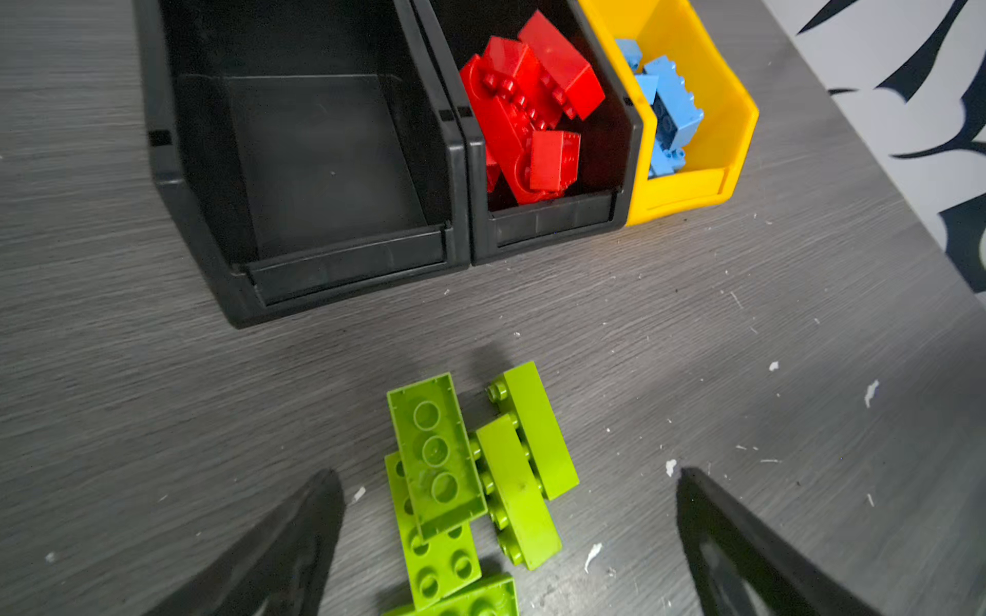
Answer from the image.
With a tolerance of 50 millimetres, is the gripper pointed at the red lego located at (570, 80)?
nope
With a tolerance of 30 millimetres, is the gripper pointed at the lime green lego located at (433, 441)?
nope
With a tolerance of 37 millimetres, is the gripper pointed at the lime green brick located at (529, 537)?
nope
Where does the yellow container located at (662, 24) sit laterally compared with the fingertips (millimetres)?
right 144 millimetres
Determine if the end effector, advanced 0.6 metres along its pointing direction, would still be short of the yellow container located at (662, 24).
nope
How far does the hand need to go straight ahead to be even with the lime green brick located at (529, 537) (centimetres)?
~3.6 centimetres
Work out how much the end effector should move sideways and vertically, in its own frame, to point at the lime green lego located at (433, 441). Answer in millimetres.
left 33 millimetres, down 47 millimetres
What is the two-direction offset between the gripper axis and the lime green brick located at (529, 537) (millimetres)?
right 13 millimetres, down 82 millimetres
